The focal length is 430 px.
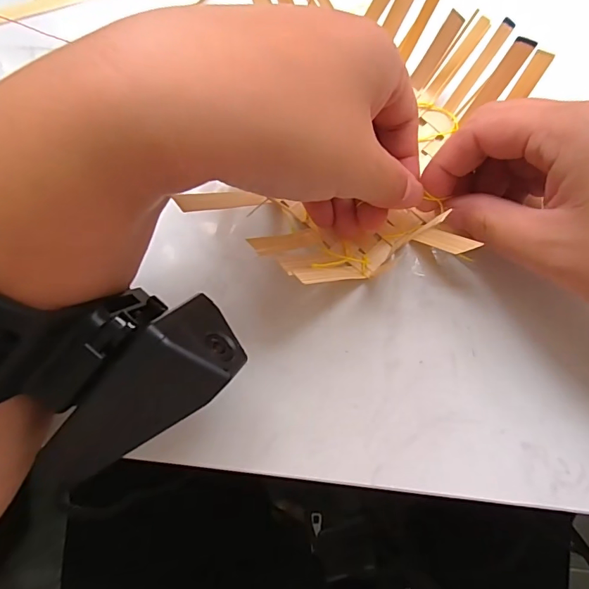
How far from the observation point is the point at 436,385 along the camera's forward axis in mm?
189

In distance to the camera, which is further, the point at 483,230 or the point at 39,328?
the point at 483,230

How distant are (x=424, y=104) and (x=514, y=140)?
3.28 inches

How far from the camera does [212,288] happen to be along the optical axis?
0.680ft

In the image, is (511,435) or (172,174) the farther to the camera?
(511,435)

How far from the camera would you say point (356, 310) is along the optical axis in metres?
0.200

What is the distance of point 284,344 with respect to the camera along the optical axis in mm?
198

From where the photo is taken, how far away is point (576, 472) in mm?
176

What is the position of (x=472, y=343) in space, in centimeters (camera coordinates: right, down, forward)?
(8.2, 2.2, 19.2)

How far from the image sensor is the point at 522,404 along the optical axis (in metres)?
0.184

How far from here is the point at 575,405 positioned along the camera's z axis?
18.3cm

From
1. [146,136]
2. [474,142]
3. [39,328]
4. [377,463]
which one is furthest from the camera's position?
[377,463]

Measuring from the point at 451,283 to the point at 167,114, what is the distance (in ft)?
0.491

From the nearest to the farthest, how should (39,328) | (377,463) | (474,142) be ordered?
1. (39,328)
2. (474,142)
3. (377,463)

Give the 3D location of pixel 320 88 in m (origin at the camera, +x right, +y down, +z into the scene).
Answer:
(0.008, -0.057, 0.115)

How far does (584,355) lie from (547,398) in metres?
0.027

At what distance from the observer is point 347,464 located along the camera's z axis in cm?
18.4

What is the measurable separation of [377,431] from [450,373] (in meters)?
0.041

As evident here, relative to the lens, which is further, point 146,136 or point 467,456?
point 467,456

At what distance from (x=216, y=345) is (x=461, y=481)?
116 mm

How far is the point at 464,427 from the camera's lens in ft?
0.604

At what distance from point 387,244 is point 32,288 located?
0.471ft

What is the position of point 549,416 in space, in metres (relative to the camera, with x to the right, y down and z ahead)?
(0.112, 0.053, 0.183)
